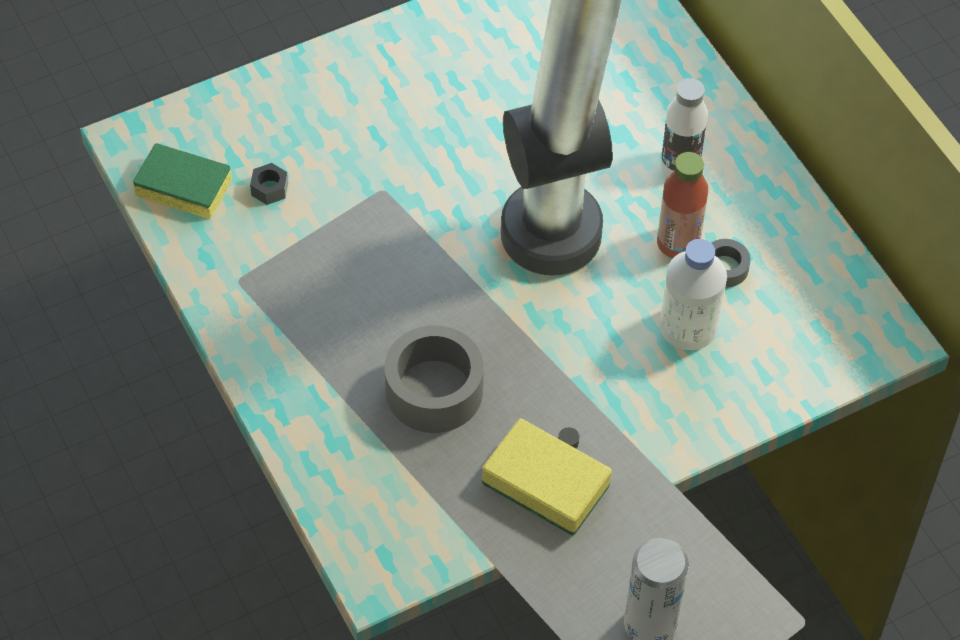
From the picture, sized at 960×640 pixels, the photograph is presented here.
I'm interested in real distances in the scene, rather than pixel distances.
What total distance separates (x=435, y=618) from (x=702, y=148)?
81.6 cm

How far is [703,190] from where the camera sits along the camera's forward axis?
243.6cm

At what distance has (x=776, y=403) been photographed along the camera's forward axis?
2416 millimetres

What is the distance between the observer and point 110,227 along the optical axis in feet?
11.100

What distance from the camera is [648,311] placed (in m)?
2.479

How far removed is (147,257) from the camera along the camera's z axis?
2533 mm

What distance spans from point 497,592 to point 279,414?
29.29 inches

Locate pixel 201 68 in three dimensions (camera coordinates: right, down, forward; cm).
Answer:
(-43.0, -38.8, 355.5)

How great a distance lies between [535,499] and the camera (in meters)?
2.312

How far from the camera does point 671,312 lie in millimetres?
2412

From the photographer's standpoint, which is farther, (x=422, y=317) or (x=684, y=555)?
(x=422, y=317)

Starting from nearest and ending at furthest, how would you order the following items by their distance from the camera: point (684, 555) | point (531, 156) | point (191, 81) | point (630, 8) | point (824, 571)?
1. point (684, 555)
2. point (531, 156)
3. point (630, 8)
4. point (824, 571)
5. point (191, 81)

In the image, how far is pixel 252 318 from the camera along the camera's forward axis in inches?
97.16

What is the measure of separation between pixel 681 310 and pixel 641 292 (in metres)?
0.105

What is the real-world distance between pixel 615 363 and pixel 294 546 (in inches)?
31.60

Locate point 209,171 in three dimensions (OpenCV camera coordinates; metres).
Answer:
(-0.299, -0.164, 2.544)

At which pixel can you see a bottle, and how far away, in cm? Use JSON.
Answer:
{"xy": [693, 297], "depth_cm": 237.1}

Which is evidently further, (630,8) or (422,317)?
(630,8)

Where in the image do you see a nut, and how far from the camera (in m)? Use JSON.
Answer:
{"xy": [272, 191], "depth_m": 2.537}
